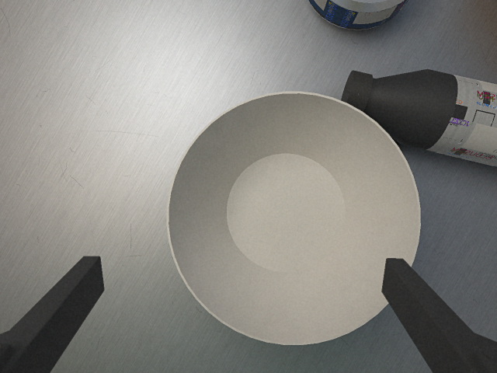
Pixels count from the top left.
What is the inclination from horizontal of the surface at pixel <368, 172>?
62°
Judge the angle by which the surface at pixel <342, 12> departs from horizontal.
90°
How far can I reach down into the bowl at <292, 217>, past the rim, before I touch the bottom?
57mm
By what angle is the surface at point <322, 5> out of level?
90°
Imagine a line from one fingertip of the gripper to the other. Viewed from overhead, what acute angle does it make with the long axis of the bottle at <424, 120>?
13°
